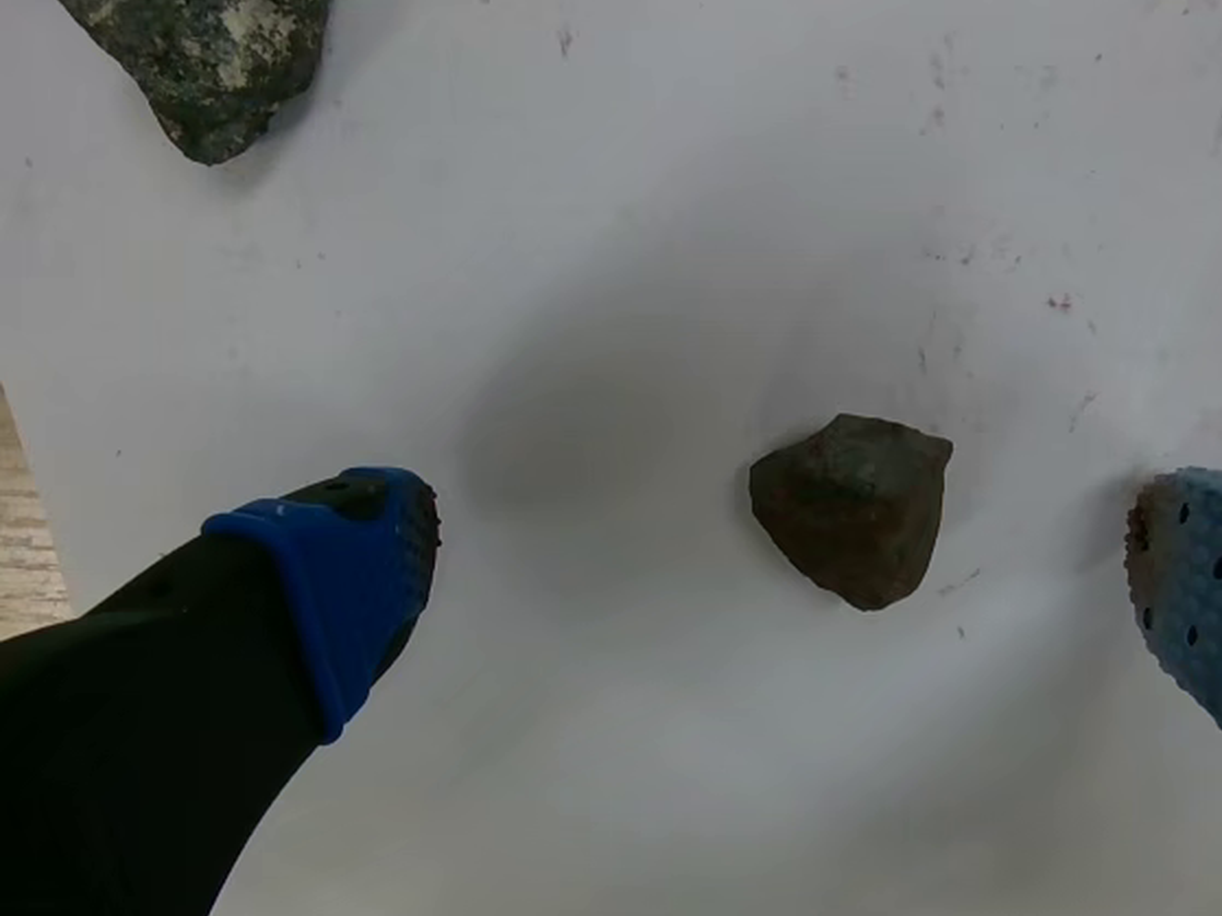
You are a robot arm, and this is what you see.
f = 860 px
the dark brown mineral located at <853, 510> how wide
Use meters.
0.024 m.
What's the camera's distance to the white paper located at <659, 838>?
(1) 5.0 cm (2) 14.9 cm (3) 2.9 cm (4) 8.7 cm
2
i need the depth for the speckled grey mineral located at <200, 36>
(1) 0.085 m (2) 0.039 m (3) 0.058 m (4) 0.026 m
1
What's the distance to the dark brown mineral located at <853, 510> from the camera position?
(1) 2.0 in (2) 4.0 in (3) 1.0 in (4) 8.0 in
2
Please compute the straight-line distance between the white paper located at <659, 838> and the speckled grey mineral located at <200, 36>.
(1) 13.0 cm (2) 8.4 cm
1
